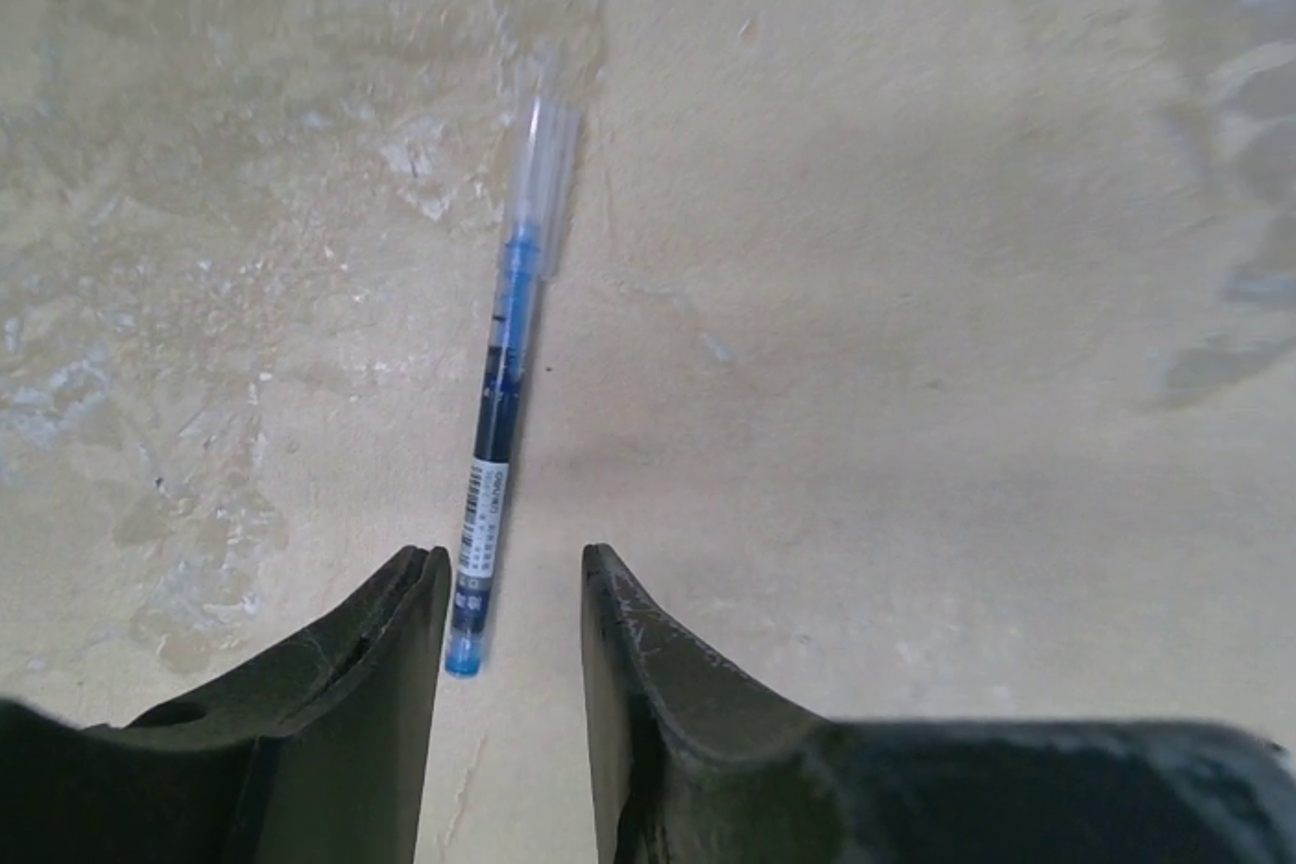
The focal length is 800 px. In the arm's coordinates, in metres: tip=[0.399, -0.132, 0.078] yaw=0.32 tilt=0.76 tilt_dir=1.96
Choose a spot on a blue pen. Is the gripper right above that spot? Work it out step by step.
Blue pen: pixel (549, 124)
Going straight down, the gripper lands at: (538, 503)
Gap right in the image ≈ 0.003 m
Gap up in the image ≈ 0.093 m
Image right, in the arm's axes = (cos(yaw), sin(yaw)) = (cos(0.32), sin(0.32)) = (0.949, 0.315)
Image up, in the arm's axes = (-sin(yaw), cos(yaw)) = (-0.315, 0.949)
Move = gap right × image right + gap up × image up = 0.003 × (0.949, 0.315) + 0.093 × (-0.315, 0.949) = (-0.026, 0.089) m
Target = tip + move = (0.399, -0.132) + (-0.026, 0.089) = (0.373, -0.043) m
Length of the move = √((-0.026)² + 0.089²) = 0.093 m
Lined up (within 0.02 m)? 0.093 ≥ 0.02, so no
